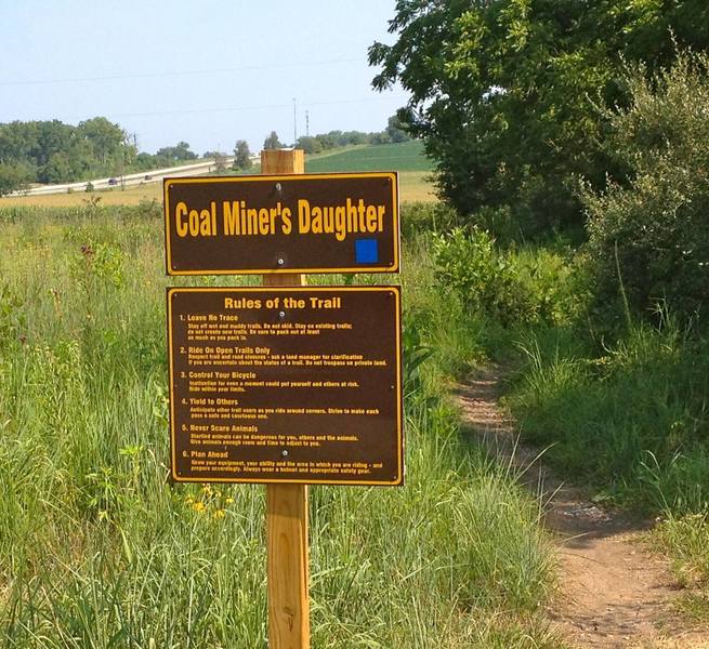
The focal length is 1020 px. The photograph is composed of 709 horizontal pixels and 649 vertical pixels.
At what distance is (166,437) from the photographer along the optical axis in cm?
513

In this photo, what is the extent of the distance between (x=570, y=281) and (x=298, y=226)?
9902mm

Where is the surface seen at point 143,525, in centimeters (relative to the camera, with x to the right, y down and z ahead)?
(-88, 84, 427)

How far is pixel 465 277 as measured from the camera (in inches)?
480

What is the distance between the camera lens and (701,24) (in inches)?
478

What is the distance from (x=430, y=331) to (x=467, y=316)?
903mm

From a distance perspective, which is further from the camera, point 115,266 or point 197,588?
point 115,266

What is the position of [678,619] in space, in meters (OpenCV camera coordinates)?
(1.48, 1.35, 4.69)

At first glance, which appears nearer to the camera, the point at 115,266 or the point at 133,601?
the point at 133,601

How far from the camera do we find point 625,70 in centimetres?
1396

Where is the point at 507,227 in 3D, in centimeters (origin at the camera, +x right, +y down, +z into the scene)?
(311, -197, 2083)

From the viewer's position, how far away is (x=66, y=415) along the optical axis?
5.36 metres

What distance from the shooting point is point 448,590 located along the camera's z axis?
14.6ft

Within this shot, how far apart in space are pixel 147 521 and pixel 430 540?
1.29m

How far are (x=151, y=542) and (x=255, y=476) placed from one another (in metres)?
1.24

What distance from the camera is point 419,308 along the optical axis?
37.9 ft

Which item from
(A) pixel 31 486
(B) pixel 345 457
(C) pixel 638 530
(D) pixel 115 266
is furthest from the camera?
(D) pixel 115 266

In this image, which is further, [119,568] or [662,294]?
[662,294]

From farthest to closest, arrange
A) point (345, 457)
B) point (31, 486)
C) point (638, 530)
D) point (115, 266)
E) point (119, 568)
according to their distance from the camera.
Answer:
point (115, 266) → point (638, 530) → point (31, 486) → point (119, 568) → point (345, 457)

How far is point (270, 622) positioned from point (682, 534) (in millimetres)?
3099

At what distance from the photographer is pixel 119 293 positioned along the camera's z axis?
805cm

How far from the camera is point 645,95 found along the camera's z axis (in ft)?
33.0

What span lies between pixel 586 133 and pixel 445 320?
21.2ft
